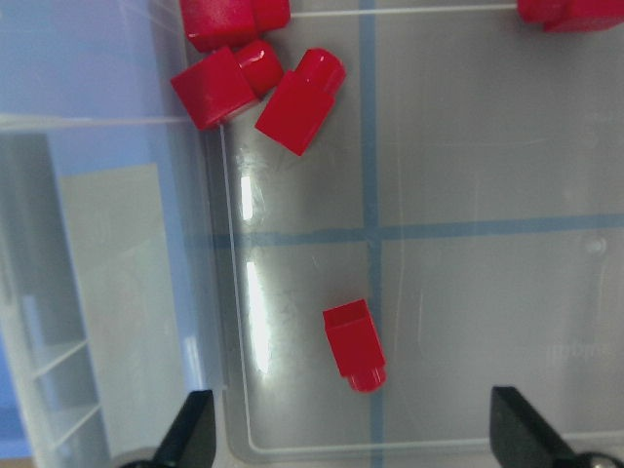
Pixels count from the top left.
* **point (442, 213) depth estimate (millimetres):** 301
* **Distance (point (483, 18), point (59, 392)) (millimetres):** 288
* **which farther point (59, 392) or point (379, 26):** point (379, 26)
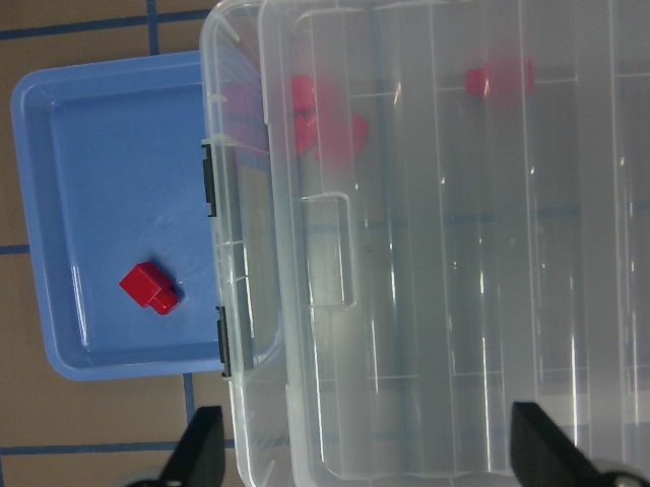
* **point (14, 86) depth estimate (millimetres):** 512
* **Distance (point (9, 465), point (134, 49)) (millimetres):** 502
